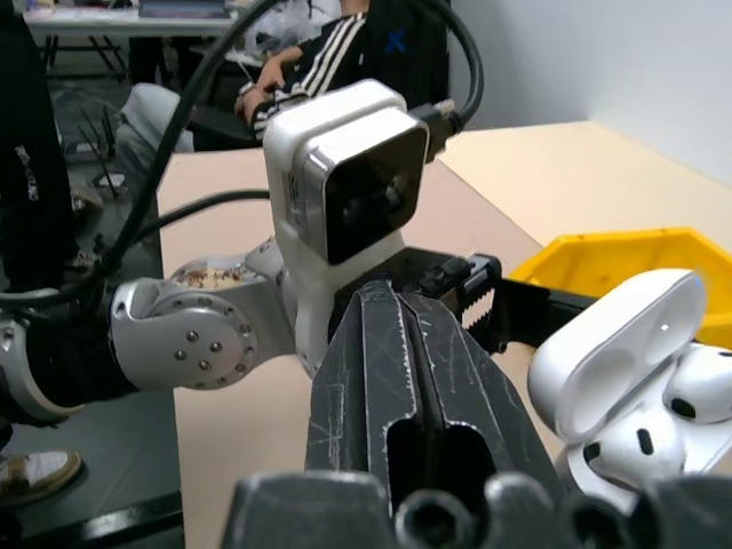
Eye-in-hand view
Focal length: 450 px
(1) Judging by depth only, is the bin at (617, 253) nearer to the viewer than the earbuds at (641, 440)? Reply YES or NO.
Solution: NO
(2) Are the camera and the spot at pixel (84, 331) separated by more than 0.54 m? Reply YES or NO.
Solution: NO
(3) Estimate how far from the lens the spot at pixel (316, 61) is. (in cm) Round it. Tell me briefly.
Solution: Along the camera's viewing axis, the spot at pixel (316, 61) is 106 cm out.
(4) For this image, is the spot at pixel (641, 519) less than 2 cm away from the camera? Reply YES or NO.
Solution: NO
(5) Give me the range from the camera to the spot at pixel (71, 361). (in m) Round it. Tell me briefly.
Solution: Relative to the camera, the spot at pixel (71, 361) sits at a depth of 0.22 m.
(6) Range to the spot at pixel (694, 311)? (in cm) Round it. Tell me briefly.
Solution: The spot at pixel (694, 311) has a depth from the camera of 13 cm.
